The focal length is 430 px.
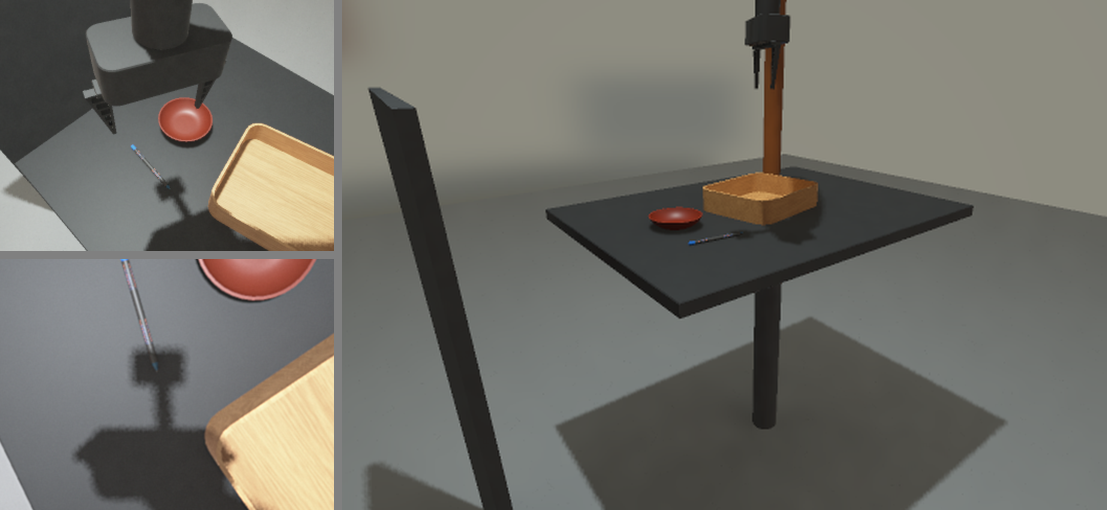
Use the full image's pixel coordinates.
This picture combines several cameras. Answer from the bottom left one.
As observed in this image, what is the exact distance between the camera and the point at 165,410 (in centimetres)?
47.8

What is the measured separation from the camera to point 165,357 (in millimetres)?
469

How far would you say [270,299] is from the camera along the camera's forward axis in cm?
47.1

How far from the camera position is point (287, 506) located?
50.6 cm

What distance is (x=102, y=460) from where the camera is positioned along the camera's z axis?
47.9 cm

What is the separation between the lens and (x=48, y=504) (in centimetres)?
48.0
